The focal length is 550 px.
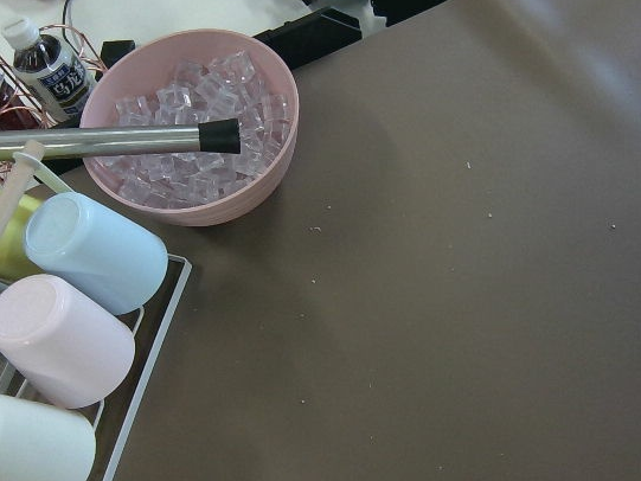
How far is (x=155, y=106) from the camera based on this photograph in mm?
561

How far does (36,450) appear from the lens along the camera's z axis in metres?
0.35

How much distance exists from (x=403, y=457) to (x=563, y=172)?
316 mm

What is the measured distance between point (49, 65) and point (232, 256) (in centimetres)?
26.7

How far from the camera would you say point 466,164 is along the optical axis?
558 mm

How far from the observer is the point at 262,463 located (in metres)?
0.46

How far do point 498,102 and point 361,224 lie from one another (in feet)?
0.66

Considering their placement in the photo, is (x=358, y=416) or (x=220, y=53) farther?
(x=220, y=53)

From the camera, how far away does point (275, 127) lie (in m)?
0.52

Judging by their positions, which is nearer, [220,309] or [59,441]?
[59,441]

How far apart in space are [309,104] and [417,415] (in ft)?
1.14

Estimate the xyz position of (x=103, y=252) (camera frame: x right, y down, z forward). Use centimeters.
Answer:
(-15.3, 0.9, 39.5)

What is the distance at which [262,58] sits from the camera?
53.9cm

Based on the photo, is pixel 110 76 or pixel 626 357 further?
pixel 110 76

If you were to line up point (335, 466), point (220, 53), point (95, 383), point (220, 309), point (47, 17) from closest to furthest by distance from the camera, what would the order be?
point (95, 383) → point (335, 466) → point (220, 309) → point (220, 53) → point (47, 17)

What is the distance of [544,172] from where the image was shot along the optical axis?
54.3 cm

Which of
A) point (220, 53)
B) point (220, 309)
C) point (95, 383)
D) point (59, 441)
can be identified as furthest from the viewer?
point (220, 53)

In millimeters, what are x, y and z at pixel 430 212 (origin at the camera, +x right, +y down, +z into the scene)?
(108, -27, 540)

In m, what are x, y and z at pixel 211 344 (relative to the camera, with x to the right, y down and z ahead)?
(-0.100, 0.096, 0.510)

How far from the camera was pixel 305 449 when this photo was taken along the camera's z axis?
0.46 m

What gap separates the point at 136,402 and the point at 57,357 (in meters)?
0.14

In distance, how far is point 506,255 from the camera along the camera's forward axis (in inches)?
20.13

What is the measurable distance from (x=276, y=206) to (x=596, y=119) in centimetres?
34.1
